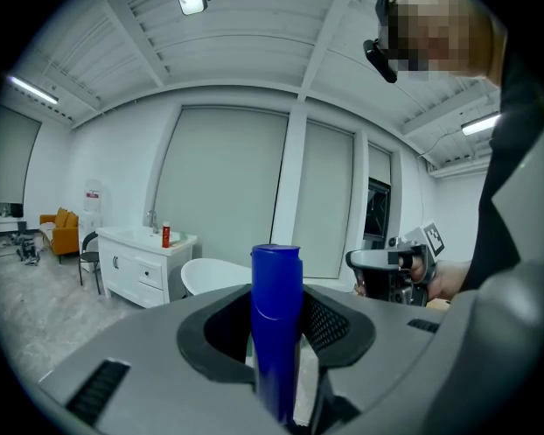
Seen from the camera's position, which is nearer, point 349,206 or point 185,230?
point 185,230

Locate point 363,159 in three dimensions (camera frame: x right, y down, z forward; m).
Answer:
(1.210, -0.772, 1.466)

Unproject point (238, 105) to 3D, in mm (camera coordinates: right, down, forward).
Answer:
(-468, -1541, 1474)

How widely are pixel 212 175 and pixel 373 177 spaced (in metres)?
2.325

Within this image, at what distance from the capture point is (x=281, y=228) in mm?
1420

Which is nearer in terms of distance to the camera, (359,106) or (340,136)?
(359,106)

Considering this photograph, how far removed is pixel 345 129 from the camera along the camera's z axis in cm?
160.2

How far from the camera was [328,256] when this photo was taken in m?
1.631

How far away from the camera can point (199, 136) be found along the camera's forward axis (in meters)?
1.464

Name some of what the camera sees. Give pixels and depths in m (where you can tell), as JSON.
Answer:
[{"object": "bathtub", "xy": [211, 275], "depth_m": 1.135}, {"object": "blue bottle", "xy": [277, 326]}]

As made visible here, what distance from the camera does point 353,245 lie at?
4.881ft

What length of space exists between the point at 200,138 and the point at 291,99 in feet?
4.241

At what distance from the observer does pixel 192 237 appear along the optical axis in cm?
130.7

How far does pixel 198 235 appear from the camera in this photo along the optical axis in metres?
1.473

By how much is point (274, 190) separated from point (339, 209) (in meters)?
0.904

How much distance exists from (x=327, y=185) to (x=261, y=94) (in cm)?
147.7

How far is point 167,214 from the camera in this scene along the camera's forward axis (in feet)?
4.685
